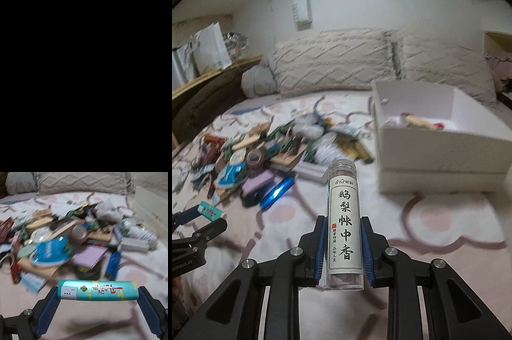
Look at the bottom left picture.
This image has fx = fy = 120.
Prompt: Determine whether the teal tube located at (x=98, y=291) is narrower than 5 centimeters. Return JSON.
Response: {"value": true}

